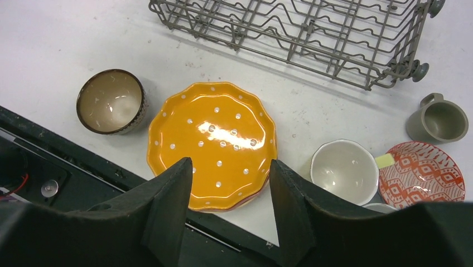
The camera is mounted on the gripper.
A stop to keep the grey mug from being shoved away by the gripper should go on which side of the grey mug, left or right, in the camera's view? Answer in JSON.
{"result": "right"}

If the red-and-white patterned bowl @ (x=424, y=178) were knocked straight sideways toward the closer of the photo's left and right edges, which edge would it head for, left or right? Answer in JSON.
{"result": "right"}

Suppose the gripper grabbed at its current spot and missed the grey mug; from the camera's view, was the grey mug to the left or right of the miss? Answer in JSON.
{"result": "right"}

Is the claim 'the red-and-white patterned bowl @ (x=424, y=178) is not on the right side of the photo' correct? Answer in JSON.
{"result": "no"}

